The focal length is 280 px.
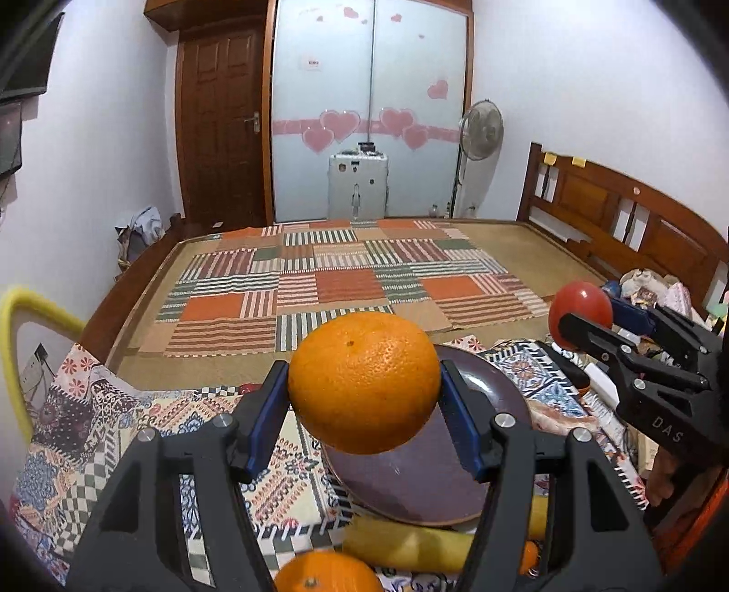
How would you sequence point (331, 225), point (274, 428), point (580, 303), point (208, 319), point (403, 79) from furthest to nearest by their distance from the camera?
point (403, 79)
point (331, 225)
point (208, 319)
point (580, 303)
point (274, 428)

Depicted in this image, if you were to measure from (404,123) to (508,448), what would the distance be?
217.2cm

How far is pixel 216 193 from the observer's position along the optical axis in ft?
7.32

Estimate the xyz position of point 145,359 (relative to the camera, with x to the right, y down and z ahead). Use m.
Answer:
(-0.520, 0.155, 0.497)

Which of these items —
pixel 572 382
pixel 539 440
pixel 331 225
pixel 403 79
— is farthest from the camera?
pixel 403 79

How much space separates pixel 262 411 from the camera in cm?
8.2

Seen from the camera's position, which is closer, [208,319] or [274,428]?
[274,428]

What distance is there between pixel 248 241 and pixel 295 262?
0.993 ft

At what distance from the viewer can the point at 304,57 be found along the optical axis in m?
1.37

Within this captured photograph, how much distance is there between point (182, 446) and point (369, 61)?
2201mm

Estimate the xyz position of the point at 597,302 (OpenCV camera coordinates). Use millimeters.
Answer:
(144, 5, 130)

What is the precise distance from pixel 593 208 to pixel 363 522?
150.8 centimetres

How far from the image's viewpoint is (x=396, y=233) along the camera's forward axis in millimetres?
1167

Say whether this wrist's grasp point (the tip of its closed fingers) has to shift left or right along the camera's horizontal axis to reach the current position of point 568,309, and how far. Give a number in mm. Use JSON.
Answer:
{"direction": "right", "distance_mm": 125}

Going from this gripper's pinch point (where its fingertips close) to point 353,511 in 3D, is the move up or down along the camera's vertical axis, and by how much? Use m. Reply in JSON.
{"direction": "down", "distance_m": 0.135}

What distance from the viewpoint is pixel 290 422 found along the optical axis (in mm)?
241

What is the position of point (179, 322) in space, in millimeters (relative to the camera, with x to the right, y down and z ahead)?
(-493, 76, 621)

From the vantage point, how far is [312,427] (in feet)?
0.32

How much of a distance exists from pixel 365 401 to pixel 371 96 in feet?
6.91

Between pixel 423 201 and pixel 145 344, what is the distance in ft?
6.90

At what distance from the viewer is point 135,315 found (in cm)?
61.5

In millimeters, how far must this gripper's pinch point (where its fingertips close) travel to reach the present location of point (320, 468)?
140

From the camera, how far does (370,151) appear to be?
1.62 metres

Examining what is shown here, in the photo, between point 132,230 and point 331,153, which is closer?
point 132,230

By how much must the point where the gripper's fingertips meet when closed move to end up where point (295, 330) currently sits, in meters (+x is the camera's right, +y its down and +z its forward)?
(-0.160, 0.050, 0.500)

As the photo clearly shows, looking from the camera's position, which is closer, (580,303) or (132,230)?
(580,303)

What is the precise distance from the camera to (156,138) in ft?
5.21
